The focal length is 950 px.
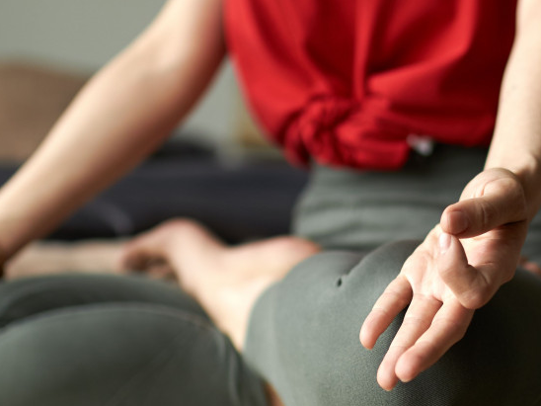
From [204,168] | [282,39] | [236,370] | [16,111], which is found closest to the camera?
[236,370]

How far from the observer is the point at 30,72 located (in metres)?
2.42

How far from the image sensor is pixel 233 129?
3.43 m

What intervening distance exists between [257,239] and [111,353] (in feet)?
2.20

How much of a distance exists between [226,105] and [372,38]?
262 centimetres

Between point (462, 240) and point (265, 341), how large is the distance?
8.6 inches

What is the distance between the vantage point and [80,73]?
2555mm

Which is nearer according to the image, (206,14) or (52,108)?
(206,14)

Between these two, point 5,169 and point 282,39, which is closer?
point 282,39

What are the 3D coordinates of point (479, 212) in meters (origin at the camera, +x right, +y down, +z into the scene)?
(0.10, 0.00, 0.46)

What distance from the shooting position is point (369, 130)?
2.78ft

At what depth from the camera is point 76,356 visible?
2.51ft

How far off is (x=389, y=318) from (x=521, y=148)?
0.14 m

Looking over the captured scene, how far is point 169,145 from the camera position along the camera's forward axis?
2377 mm

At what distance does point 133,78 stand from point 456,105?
1.16ft

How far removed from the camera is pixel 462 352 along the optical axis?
0.51 metres

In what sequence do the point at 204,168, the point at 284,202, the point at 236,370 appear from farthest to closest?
the point at 204,168, the point at 284,202, the point at 236,370

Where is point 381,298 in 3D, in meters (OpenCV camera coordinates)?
(0.06, 0.05, 0.49)

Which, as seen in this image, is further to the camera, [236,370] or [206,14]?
[206,14]

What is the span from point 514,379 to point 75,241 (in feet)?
2.87

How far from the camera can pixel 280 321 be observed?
0.62 metres

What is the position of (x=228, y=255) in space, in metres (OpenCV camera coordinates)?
(-0.04, 0.05, 0.93)

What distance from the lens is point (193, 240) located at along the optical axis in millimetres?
1072
